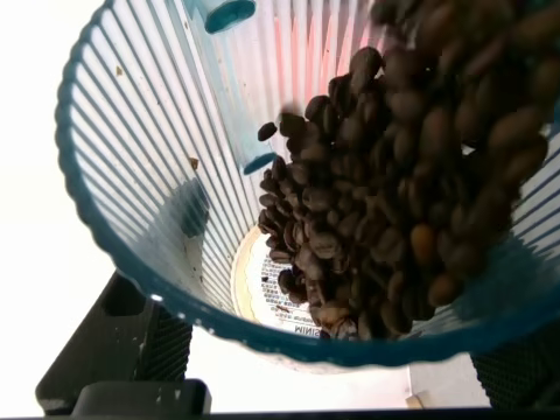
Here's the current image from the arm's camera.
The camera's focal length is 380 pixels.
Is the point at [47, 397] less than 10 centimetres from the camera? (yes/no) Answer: Yes.
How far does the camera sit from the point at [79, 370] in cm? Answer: 7.1
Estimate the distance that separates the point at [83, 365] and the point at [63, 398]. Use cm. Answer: 0.6
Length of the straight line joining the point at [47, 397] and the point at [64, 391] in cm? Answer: 0.3
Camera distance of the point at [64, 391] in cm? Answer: 6.8
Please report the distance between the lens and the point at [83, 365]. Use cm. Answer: 7.2
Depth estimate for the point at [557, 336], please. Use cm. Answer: 7.4
